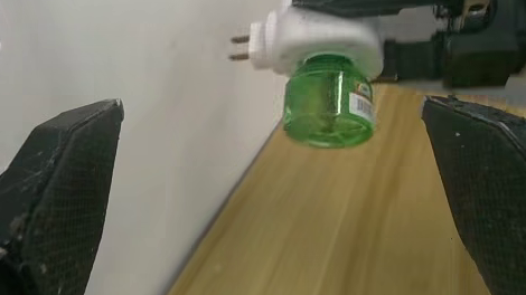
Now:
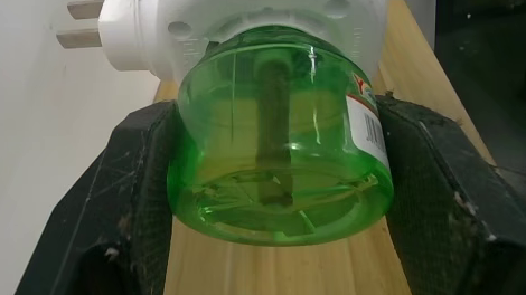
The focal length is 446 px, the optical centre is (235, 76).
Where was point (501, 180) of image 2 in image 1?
on the gripper
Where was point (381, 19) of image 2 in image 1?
moved
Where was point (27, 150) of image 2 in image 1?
[192, 118]
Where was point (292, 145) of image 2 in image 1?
moved
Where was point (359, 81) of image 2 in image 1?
on the gripper
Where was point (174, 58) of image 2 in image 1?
moved
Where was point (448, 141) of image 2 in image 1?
on the gripper
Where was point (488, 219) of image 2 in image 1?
on the gripper
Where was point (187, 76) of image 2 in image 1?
moved
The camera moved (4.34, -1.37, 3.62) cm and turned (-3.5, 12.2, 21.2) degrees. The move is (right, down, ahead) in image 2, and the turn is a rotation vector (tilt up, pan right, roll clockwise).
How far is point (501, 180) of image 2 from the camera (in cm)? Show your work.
In image 1: it moves with the camera, so can't triangulate
Estimated depth ≈ 6.4 cm
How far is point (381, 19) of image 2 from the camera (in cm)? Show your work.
In image 1: it moved, so can't triangulate
Estimated depth ≈ 9.8 cm
